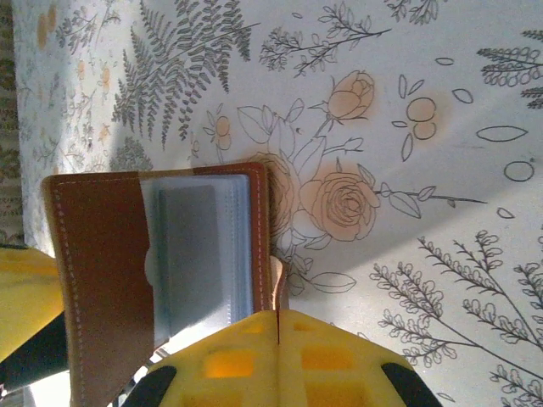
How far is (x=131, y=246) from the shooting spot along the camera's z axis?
15.3 centimetres

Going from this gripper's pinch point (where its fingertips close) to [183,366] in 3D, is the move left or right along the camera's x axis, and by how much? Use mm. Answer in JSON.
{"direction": "left", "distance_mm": 19}

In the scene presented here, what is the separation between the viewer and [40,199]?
0.420m

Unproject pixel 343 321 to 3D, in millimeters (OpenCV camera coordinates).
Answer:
(27, 46, 127)

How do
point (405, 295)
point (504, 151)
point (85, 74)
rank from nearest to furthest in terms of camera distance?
point (504, 151)
point (405, 295)
point (85, 74)

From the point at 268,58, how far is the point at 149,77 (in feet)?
0.352

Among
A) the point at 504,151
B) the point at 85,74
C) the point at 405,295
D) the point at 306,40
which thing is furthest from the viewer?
the point at 85,74

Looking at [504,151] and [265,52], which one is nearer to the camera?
[504,151]

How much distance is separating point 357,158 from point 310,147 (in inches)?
0.83

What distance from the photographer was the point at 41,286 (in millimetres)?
129

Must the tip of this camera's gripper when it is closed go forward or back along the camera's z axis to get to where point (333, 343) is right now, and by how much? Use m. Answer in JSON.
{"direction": "back", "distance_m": 0.021}

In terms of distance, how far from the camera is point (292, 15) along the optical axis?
0.134m

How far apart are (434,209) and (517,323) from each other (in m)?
0.038

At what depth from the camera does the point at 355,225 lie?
12.1 centimetres

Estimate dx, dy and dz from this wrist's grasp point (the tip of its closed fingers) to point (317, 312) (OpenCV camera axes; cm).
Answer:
(1.7, 0.9, 4.2)

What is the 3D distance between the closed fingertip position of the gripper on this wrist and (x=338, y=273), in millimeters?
42

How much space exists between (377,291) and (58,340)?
312mm

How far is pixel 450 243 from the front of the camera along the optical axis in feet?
0.328

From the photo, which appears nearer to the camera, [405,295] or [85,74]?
[405,295]

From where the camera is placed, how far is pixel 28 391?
526mm

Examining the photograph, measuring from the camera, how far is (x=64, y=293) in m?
0.124

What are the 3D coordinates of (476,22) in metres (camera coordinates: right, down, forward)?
(0.057, -0.051, 0.092)

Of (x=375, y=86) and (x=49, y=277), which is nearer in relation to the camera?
(x=375, y=86)

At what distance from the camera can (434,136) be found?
101 millimetres

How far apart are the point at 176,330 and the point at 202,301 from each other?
0.033 m

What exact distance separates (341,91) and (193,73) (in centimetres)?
9.8

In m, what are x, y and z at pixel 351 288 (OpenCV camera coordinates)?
(0.029, 0.032, 0.124)
